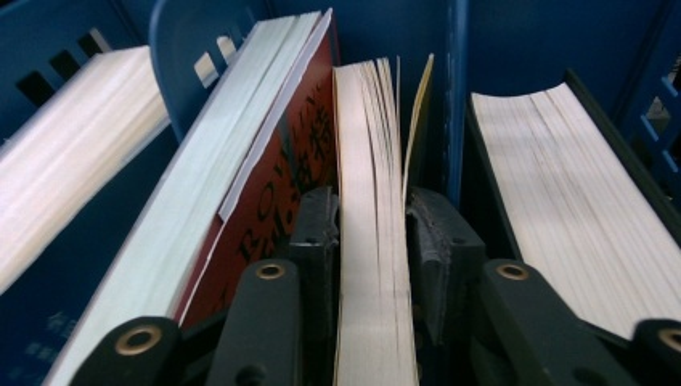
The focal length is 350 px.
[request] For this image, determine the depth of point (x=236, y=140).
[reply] Point (x=236, y=140) sits about 9.4 cm away.
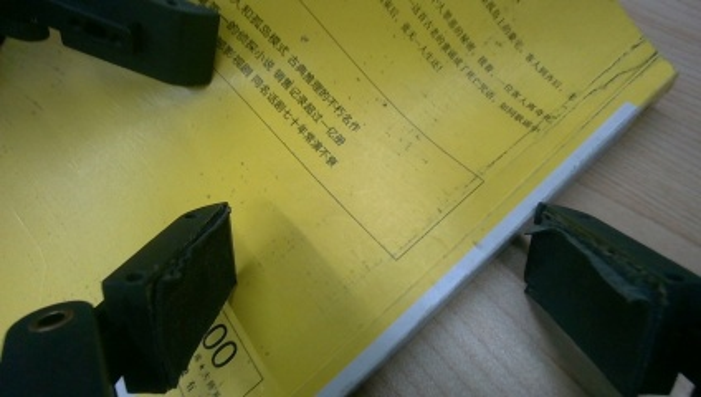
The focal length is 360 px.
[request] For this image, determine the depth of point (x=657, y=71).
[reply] Point (x=657, y=71) sits about 9.4 cm away.
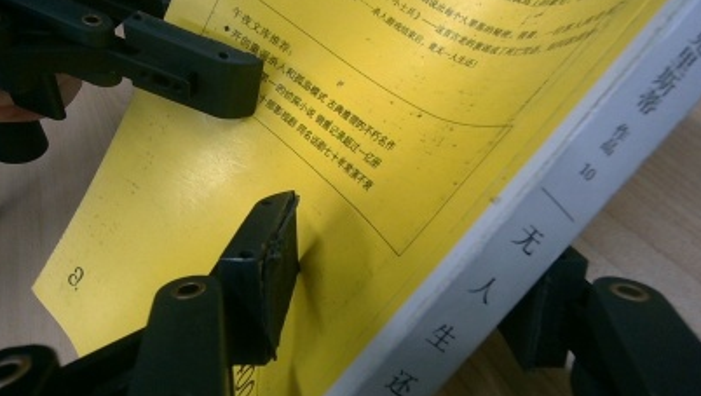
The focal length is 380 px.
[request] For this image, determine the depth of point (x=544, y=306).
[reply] Point (x=544, y=306) sits about 7.0 cm away.
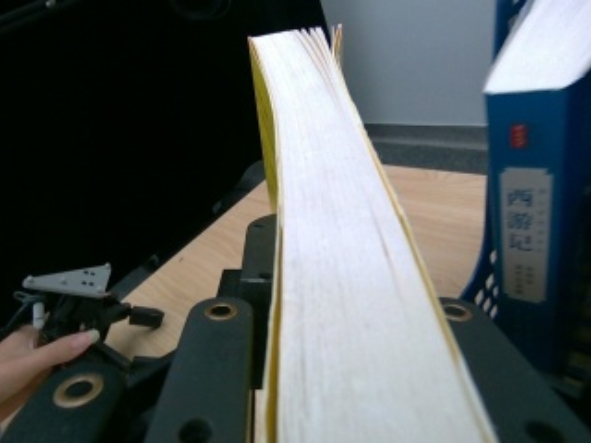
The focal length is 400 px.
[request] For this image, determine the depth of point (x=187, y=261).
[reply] Point (x=187, y=261) sits about 61.0 cm away.
